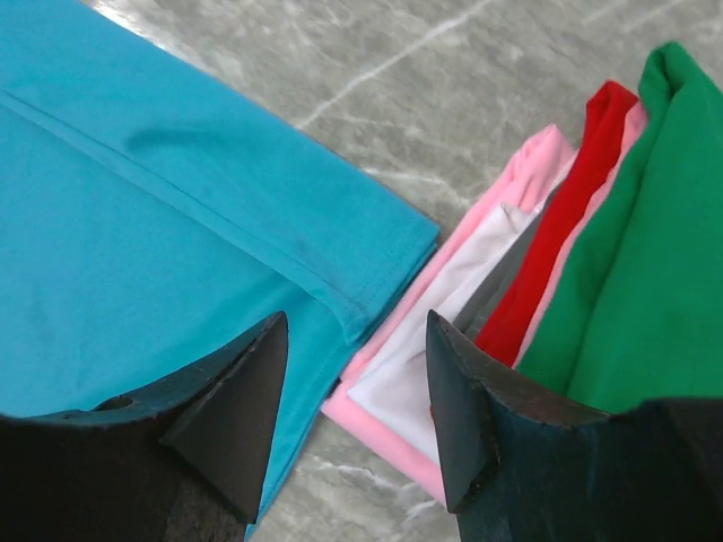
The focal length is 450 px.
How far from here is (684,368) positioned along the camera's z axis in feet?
0.476

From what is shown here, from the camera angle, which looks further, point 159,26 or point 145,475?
point 159,26

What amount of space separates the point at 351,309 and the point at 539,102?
17.0 centimetres

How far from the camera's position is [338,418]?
0.252 meters

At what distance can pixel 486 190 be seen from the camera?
10.62 inches

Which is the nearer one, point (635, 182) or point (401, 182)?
point (635, 182)

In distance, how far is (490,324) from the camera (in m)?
0.214

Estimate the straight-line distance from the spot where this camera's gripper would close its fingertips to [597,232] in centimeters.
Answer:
10.4

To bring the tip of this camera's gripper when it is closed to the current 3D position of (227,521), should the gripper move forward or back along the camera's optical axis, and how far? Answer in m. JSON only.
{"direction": "back", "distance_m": 0.060}

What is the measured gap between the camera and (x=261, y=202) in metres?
0.251

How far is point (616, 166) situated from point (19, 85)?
312 millimetres

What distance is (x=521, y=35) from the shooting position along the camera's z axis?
0.267 m

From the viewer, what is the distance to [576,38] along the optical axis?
0.269 m

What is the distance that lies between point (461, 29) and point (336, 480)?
283mm

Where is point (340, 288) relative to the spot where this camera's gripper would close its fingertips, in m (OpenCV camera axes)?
(-0.011, -0.007, 0.098)

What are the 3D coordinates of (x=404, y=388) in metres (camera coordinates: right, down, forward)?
(0.018, 0.063, 0.233)

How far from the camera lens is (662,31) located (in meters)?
0.273

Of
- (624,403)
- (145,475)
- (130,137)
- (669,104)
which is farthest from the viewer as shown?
(130,137)

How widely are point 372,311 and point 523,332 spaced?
0.282ft

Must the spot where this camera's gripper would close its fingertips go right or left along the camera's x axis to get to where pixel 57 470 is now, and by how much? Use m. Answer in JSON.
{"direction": "left", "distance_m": 0.028}

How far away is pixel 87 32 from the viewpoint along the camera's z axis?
0.241 m

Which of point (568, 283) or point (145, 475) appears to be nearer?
point (145, 475)

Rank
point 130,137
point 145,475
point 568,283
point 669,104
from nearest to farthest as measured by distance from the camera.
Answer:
point 145,475, point 568,283, point 669,104, point 130,137

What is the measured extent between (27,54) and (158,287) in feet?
0.471

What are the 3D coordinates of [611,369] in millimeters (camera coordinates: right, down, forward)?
(74, 31, 136)

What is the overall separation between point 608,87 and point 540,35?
6.0 centimetres

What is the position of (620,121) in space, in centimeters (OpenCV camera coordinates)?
(12.7, -7.5, 22.4)
